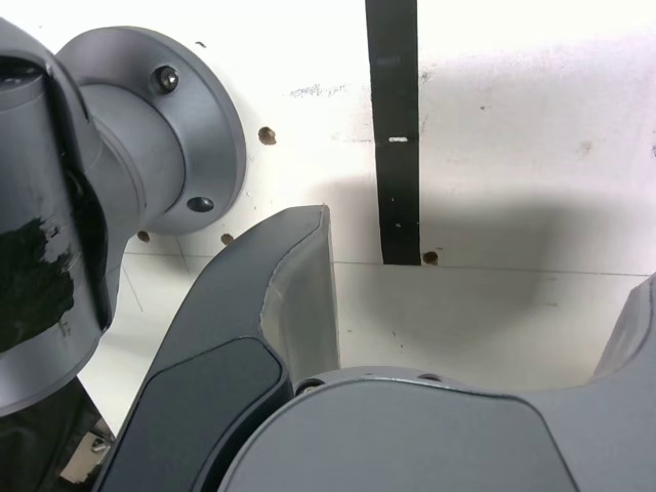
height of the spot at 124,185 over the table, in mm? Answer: It's 63 millimeters up.
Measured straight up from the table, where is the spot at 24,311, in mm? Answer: Its height is 113 millimeters.
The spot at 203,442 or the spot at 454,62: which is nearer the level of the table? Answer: It's the spot at 454,62.
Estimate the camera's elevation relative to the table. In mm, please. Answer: It's 181 millimeters up.
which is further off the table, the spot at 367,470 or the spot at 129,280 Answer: It's the spot at 367,470.
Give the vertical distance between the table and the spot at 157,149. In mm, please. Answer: It's 37 millimeters up.
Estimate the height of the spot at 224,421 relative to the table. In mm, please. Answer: Its height is 148 millimeters.
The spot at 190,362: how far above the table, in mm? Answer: Its height is 139 millimeters.
